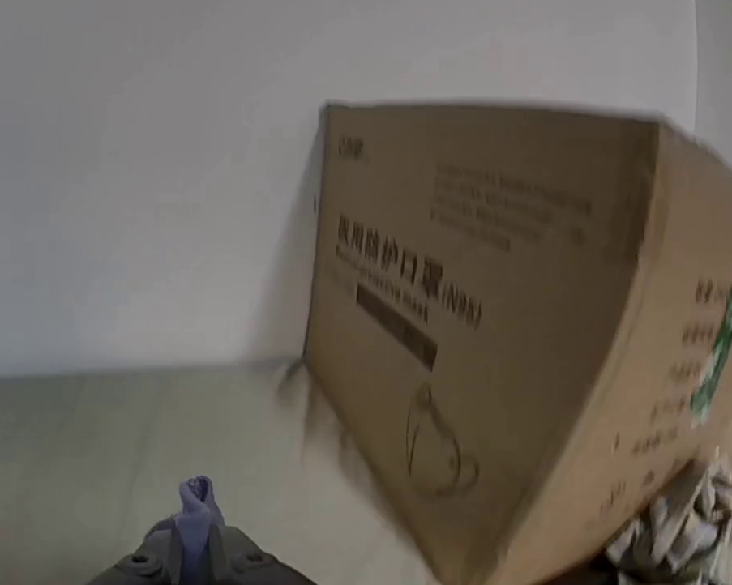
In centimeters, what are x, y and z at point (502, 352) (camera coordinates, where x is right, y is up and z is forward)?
(13.5, -5.4, 44.1)

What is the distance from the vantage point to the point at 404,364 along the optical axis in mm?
597

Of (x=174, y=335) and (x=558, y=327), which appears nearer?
(x=558, y=327)

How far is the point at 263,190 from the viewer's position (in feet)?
2.593

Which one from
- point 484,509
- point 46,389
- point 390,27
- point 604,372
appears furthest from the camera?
point 390,27

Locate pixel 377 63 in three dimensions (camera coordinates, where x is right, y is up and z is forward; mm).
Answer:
(46, 420, 808)

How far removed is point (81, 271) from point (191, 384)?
0.283 m

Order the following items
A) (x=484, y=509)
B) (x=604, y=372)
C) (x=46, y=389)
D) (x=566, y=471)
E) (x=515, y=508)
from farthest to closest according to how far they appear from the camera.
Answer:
(x=46, y=389) > (x=484, y=509) > (x=515, y=508) > (x=566, y=471) > (x=604, y=372)

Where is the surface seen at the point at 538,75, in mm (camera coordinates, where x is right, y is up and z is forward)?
(430, 488, 982)

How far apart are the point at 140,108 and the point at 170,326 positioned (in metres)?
0.396

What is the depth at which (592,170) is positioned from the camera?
34.3 cm

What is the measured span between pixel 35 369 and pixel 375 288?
634 millimetres

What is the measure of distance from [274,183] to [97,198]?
0.308 m

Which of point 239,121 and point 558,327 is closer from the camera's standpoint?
point 558,327

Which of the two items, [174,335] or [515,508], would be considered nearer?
[515,508]

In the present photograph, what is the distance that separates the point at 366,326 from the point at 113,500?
16.82 inches

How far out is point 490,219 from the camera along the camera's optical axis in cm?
45.5

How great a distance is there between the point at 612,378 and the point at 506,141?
9.00 inches

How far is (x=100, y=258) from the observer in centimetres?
68.9

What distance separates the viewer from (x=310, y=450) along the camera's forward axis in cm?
65.3

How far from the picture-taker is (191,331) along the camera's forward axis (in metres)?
0.814

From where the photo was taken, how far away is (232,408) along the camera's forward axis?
71.0cm

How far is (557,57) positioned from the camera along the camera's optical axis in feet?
3.248
